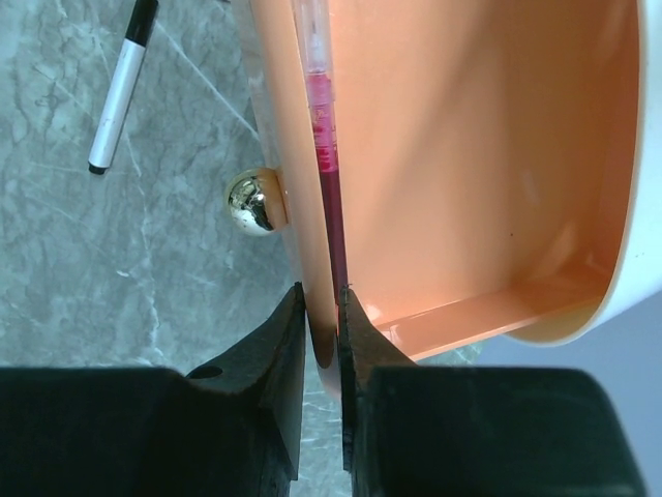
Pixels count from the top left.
Has pixel (244,105) got more than 0.12 m of space between it and the camera? Yes or no? Yes.
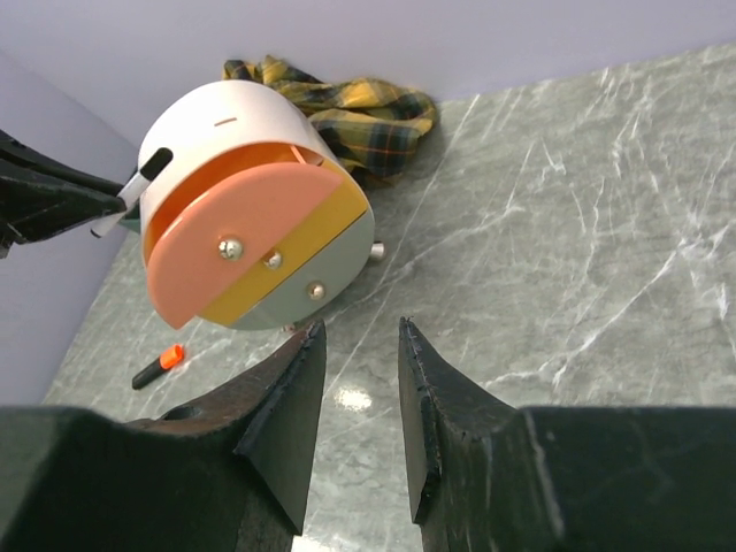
Has pixel (349,108) got more than 1 m of space between it and the camera? Yes or no? No.
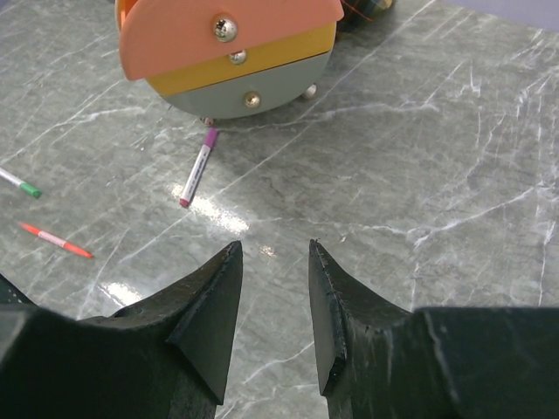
Has pixel (31,137) got more than 1 m of space between it and the camera? Yes or no? No.
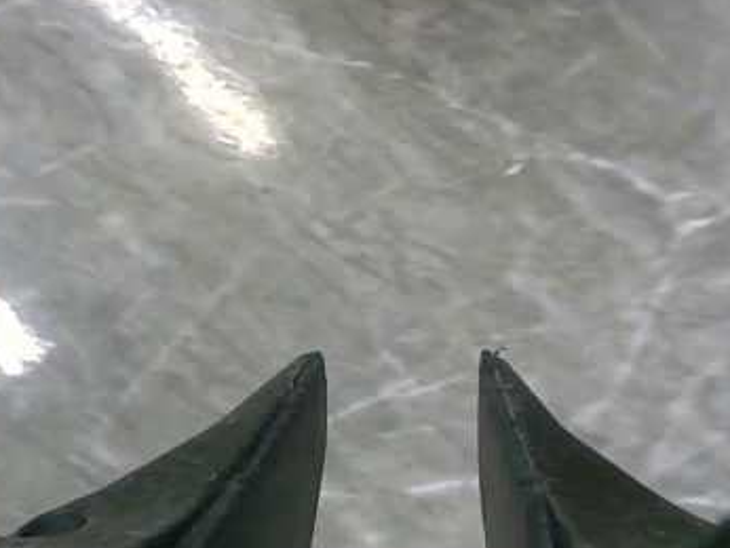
Has pixel (93,428) got more than 0.6 m of space between it and the camera? Yes or no? No.
